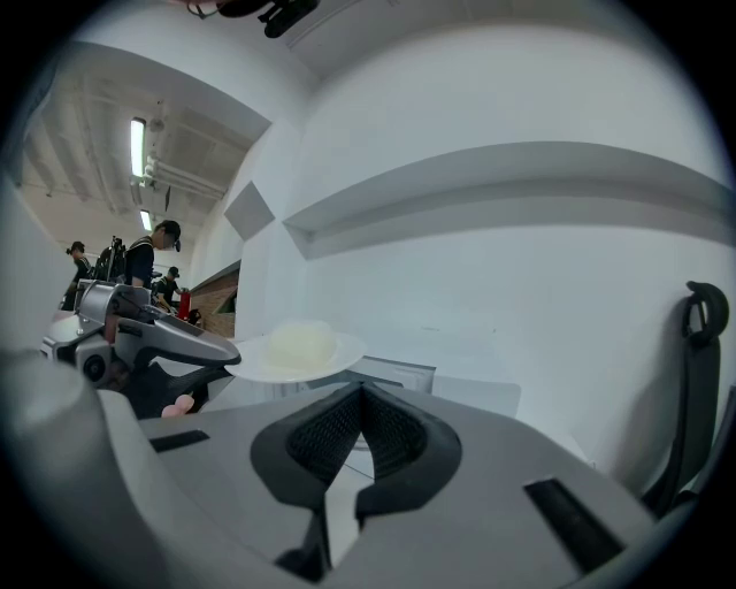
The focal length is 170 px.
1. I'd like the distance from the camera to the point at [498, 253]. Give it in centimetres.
about 39.5 cm
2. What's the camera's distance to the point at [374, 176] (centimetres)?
about 44.8 cm
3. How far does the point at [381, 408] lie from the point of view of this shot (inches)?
about 3.2 in
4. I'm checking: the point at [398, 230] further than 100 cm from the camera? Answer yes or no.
no
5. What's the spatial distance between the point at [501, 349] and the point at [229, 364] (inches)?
about 20.8 in
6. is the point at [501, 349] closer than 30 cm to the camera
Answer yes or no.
no
